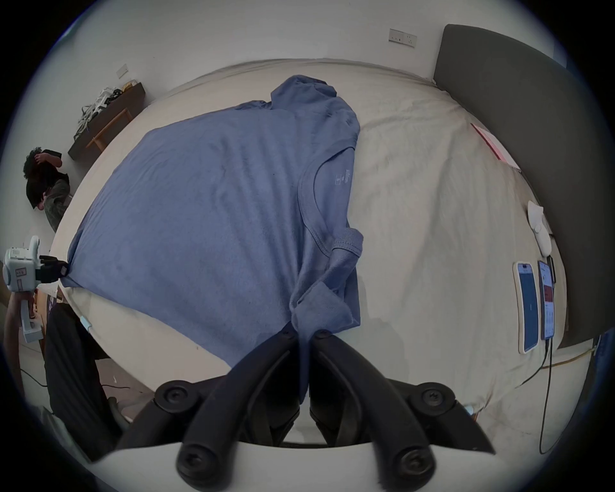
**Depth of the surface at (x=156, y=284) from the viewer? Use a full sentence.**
From the look of it, the surface at (x=156, y=284) is 17.6 centimetres from the camera.

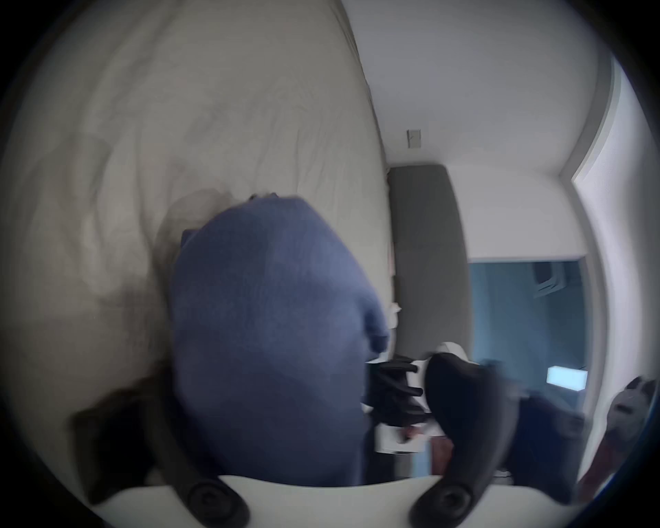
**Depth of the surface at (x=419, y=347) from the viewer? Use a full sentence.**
From the look of it, the surface at (x=419, y=347) is 97.6 centimetres from the camera.

